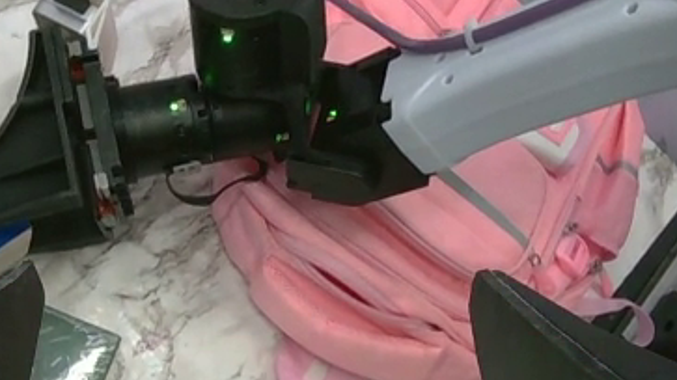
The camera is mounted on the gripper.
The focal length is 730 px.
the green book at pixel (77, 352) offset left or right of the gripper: 12cm to the left.
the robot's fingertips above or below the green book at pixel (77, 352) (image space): Above.
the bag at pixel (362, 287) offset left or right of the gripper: 6cm to the right.
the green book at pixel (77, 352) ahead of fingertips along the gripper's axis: 13cm.
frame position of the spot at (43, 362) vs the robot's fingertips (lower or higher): Lower.
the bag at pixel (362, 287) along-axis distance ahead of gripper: 18cm.
